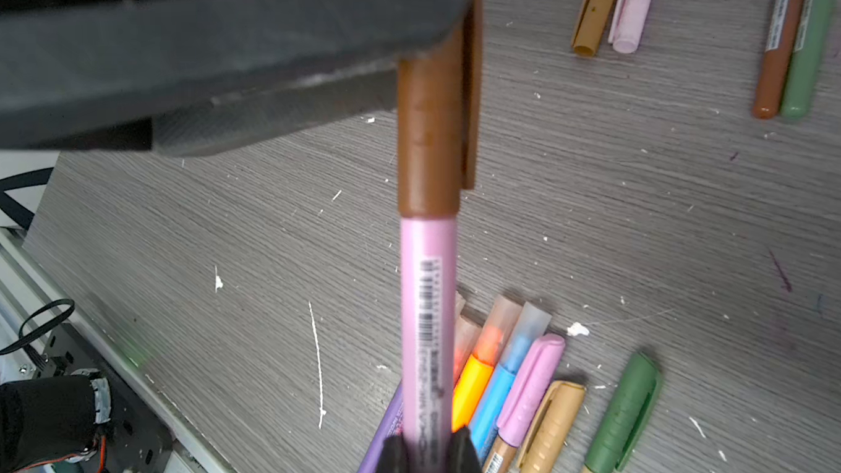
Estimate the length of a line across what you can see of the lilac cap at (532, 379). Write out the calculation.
Actual size: about 5.8 cm
Edge pixels: (504, 440), (554, 334)
Apparent size = sqrt((554 - 504)^2 + (440 - 334)^2) = 117 px
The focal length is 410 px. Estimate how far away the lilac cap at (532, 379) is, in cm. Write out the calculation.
Distance = focal length * actual size / apparent size = 410 * 5.8 / 117 = 20.3 cm
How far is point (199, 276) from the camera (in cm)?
35.6
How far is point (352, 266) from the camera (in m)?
0.292
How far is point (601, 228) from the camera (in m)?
0.229
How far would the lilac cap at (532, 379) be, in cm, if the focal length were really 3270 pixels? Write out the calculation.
Distance = focal length * actual size / apparent size = 3270 * 5.8 / 117 = 162.1 cm
